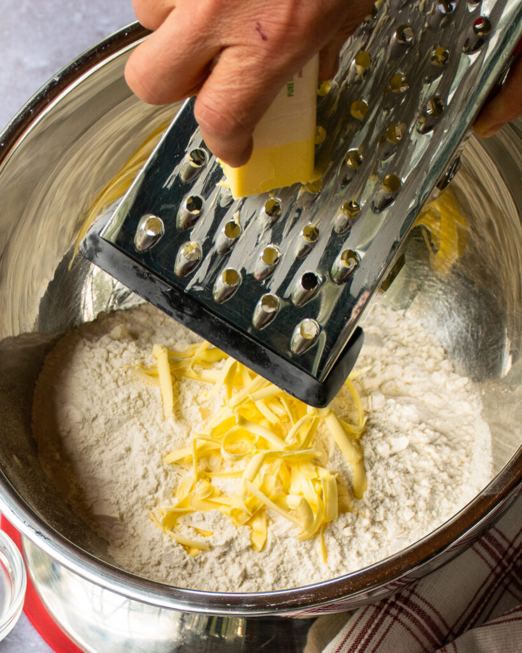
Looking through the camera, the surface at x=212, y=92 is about 384 mm away.
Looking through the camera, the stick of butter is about 436 mm away.
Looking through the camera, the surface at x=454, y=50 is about 459 mm away.
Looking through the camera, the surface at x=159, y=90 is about 395 mm away.
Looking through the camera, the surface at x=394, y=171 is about 463 mm away.
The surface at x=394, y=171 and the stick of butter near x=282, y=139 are 58 mm apart.
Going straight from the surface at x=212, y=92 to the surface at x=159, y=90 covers 24 mm.
